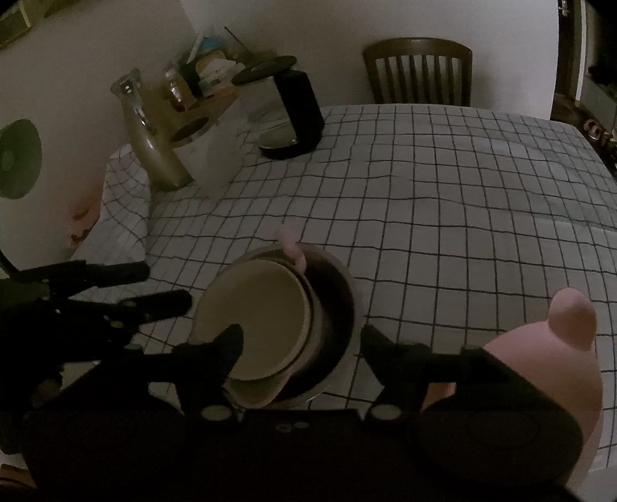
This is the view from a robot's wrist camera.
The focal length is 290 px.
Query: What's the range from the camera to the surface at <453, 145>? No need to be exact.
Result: approx. 0.44 m
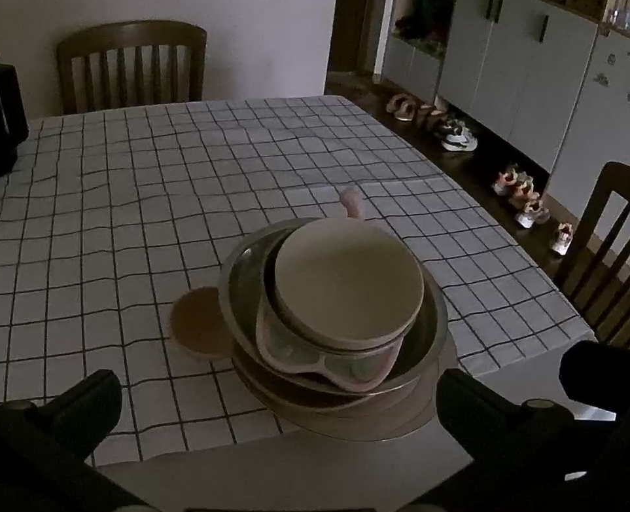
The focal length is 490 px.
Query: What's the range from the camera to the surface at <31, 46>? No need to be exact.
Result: approx. 1.16 m
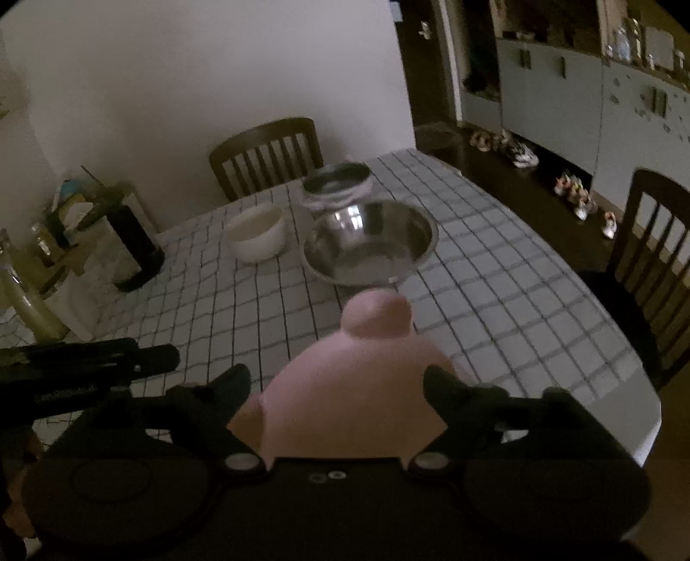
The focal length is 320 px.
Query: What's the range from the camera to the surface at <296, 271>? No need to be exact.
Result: approx. 0.48 m
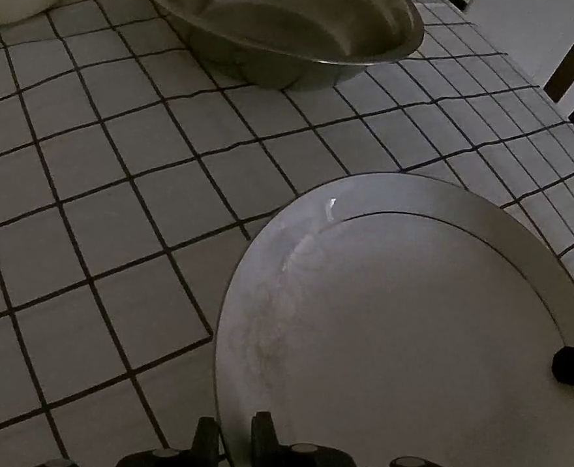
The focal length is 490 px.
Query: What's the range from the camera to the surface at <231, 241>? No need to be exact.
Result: approx. 0.23 m
